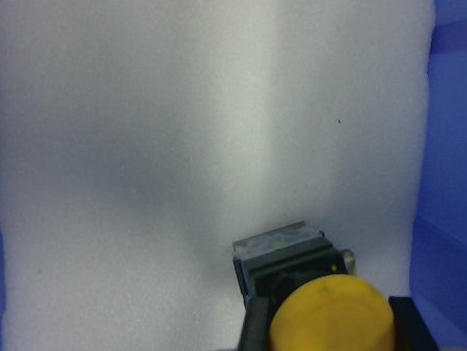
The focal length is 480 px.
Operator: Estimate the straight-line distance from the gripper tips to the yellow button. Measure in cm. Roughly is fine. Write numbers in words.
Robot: Three centimetres
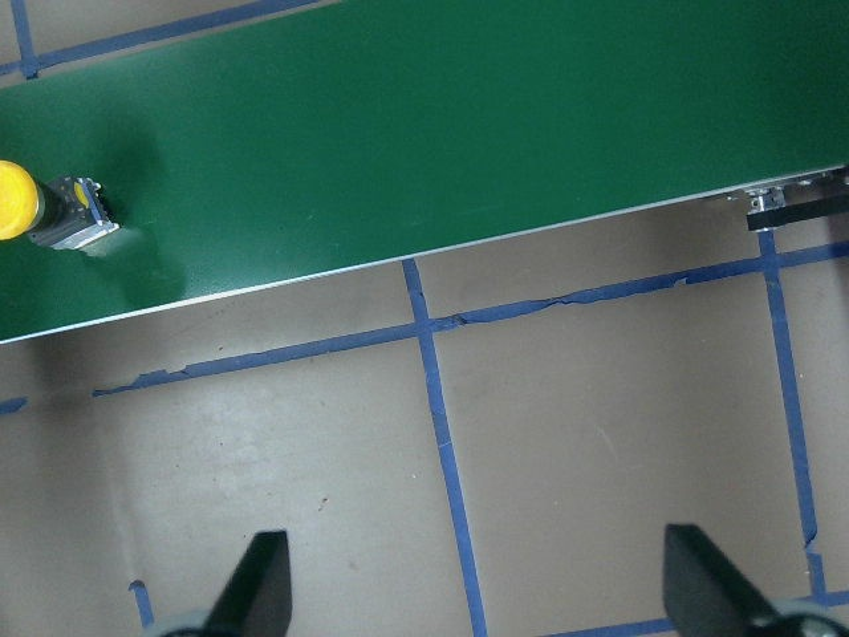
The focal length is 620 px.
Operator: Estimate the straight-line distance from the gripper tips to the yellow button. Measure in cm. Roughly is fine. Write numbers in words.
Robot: Twenty-nine centimetres
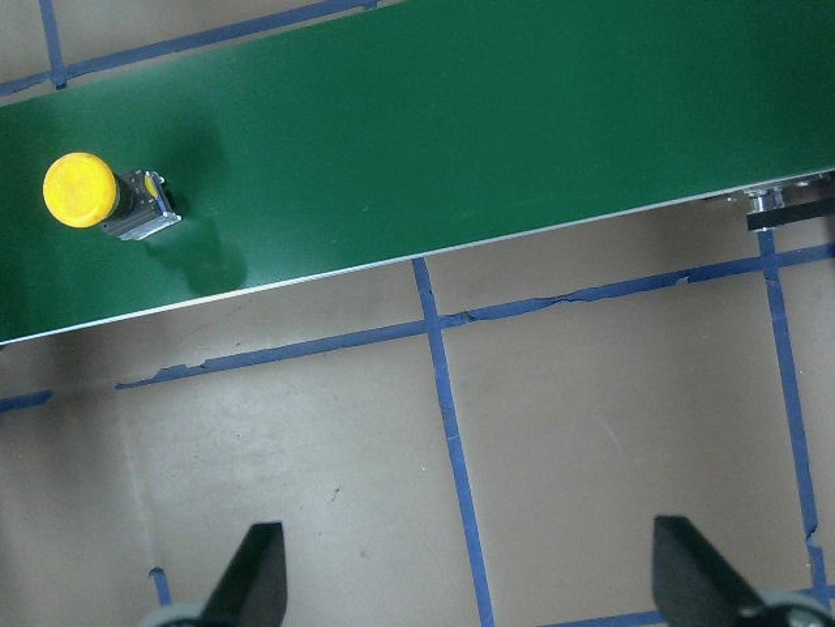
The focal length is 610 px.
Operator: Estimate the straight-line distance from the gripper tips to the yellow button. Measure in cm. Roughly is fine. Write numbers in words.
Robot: Twenty-seven centimetres
